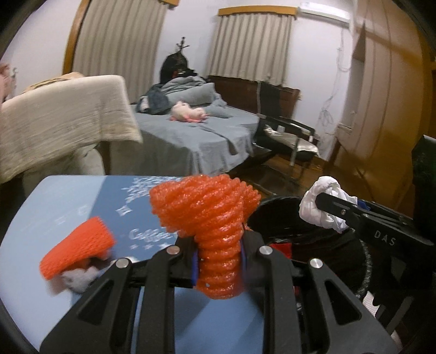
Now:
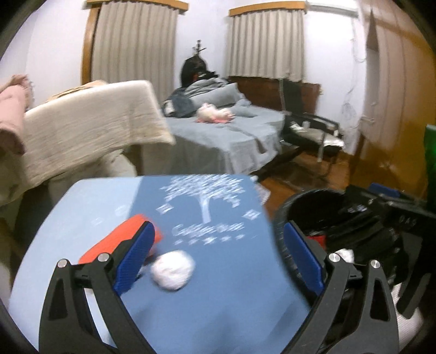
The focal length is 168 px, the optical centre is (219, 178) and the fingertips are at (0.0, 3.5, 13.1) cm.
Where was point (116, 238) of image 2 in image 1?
[74, 240]
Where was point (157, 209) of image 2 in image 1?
[117, 211]
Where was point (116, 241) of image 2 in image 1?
[73, 243]
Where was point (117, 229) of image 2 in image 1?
[76, 230]
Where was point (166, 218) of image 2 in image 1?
[124, 221]
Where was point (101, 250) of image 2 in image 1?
[61, 251]
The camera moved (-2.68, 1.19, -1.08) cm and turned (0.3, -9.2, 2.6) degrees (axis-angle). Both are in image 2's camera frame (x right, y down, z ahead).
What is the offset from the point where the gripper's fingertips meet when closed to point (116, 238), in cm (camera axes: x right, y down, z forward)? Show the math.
Same point in image 1: (74, 240)
Lens distortion: too large to triangulate
Depth: about 20.4 cm
Right of the camera: about -15.3 cm
Down from the camera: about 8.9 cm
From the fingertips = (right, down, depth) - fingertips = (-15.3, 8.9, 20.4) - (0.0, 3.5, 13.1) = (-15.3, 5.4, 7.3) cm
Is that point where the fingertips would close? no
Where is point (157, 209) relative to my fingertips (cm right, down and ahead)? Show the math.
Same point in image 1: (117, 211)
Lens distortion: too large to triangulate
Depth: about 34.7 cm
Right of the camera: about -13.6 cm
Down from the camera: about 6.8 cm
From the fingertips = (right, down, depth) - fingertips = (-13.6, 6.8, 34.7) - (0.0, 3.5, 13.1) = (-13.6, 3.3, 21.6) cm
Is that point where the fingertips would close? no
